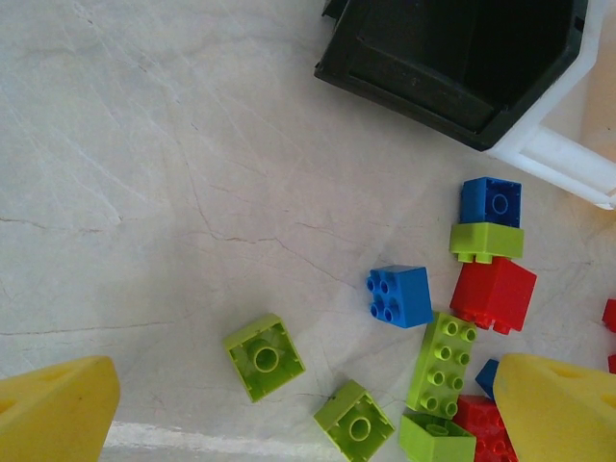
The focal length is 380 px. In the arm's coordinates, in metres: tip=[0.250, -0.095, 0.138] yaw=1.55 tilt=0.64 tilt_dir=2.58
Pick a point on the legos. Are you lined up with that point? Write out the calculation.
Legos: pixel (399, 295)
Where the gripper would land if it went straight down: (223, 314)
Error right in the image: about 0.091 m
Error up in the image: about 0.010 m
Image right, in the arm's axes = (cos(yaw), sin(yaw)) = (cos(1.55), sin(1.55)) = (0.021, 1.000)
Image up, in the arm's axes = (-sin(yaw), cos(yaw)) = (-1.000, 0.021)
Move = error right * image right + error up * image up = 0.091 * (0.021, 1.000) + 0.010 * (-1.000, 0.021) = (-0.008, 0.091) m
Target = tip + move = (0.250, -0.095) + (-0.008, 0.091) = (0.242, -0.004) m
Length of the move = sqrt((-0.008)^2 + 0.091^2) = 0.091 m
Lined up (within 0.02 m)? 0.091 >= 0.02, so no
